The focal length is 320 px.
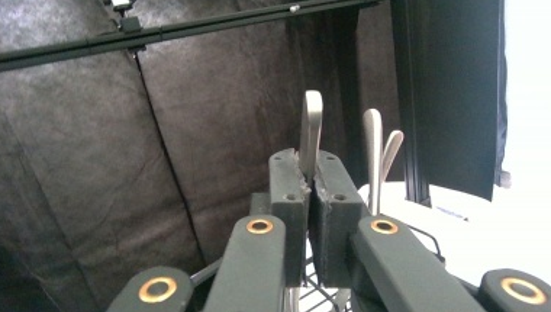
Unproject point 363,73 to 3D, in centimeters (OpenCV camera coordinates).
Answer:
(38.5, -36.4, 138.7)

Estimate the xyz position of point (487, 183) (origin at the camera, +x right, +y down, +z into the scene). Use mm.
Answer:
(867, 113, 1280)

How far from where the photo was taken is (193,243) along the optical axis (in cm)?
117.2

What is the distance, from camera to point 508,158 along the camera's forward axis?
1648 millimetres

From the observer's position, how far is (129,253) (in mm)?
1051

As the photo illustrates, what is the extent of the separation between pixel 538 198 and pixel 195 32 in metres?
1.770

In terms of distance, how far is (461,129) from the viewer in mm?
1290

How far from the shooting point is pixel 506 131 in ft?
5.254

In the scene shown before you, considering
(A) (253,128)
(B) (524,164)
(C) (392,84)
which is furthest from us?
(B) (524,164)

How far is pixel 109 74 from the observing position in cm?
94.0

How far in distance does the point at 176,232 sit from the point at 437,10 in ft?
4.262

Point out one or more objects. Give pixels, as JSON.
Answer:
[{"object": "utensil handle", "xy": [312, 126]}]

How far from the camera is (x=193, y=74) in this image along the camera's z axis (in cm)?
103.8

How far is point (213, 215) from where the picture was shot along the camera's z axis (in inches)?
46.64

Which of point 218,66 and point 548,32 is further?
point 548,32

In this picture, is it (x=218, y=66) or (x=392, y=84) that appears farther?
(x=392, y=84)

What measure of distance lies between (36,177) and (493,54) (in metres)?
1.529

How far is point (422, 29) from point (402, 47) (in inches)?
3.93
